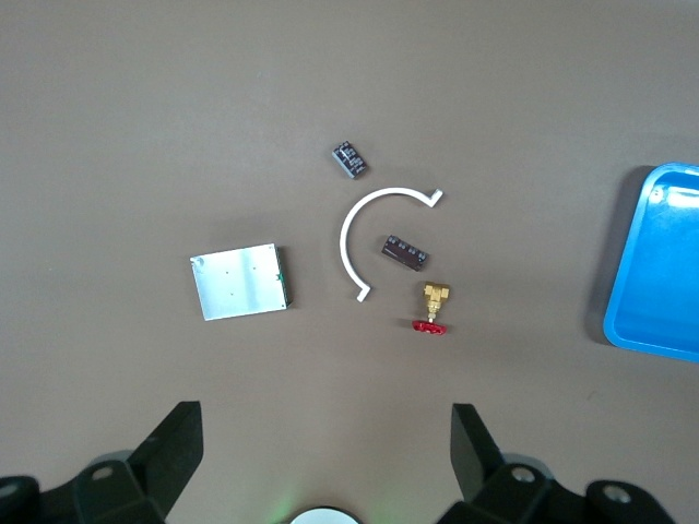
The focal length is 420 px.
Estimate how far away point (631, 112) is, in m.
0.584
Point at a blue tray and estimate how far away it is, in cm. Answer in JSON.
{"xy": [651, 317], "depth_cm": 62.2}
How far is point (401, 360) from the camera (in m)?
0.664
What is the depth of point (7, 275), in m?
0.689
